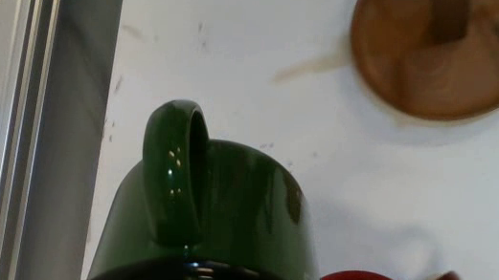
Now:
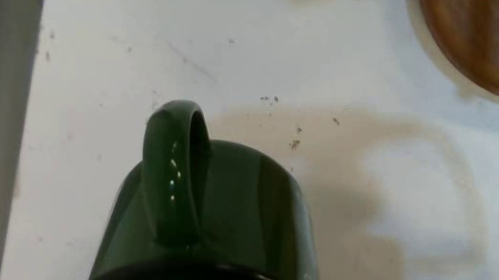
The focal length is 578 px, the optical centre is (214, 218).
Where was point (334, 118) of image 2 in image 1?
[314, 152]
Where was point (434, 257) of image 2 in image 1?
[397, 241]
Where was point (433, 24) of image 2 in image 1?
[368, 79]
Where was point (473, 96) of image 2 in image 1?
[406, 124]
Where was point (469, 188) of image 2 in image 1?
[414, 187]
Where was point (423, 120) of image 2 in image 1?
[374, 145]
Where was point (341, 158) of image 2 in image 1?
[321, 179]
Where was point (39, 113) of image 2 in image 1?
[105, 178]
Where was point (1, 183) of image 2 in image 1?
[78, 234]
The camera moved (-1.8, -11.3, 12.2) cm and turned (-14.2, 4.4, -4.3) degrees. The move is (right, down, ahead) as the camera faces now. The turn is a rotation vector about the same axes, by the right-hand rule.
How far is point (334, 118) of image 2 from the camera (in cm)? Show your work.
In image 1: (314, 152)
Lens distortion: small
Corrected for the turn = (314, 152) rotated by (14.2, -4.4, 4.3) degrees = (284, 8)
Shift in y = 8 - 118 = -110 px
Pixels from centre = 8 - 218 = -210 px
Depth = (focal length * move down - pixels from centre * move ahead) / shift = (578 * (-11.3) - (-210) * 12.2) / (-110) = (-6531.4 - (-2562)) / (-110) = -3969.4 / (-110) = 36.1 cm
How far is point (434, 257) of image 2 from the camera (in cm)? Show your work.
In image 1: (397, 241)
Lens distortion: small
Corrected for the turn = (397, 241) rotated by (14.2, -4.4, 4.3) degrees = (355, 109)
Shift in y = 109 - 257 = -148 px
Pixels from centre = 109 - 218 = -109 px
Depth = (focal length * move down - pixels from centre * move ahead) / shift = (578 * (-11.3) - (-109) * 12.2) / (-148) = (-6531.4 - (-1329.8)) / (-148) = -5201.6 / (-148) = 35.1 cm
